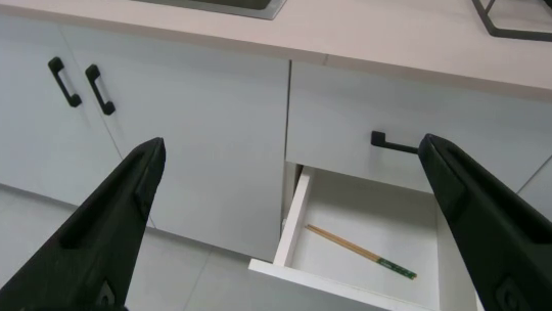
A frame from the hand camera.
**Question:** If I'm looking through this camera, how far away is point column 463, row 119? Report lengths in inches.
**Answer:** 18.5 in

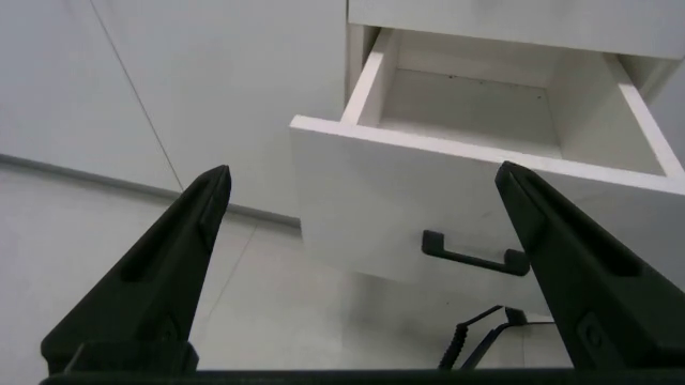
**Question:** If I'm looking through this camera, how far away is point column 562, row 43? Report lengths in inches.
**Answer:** 15.7 in

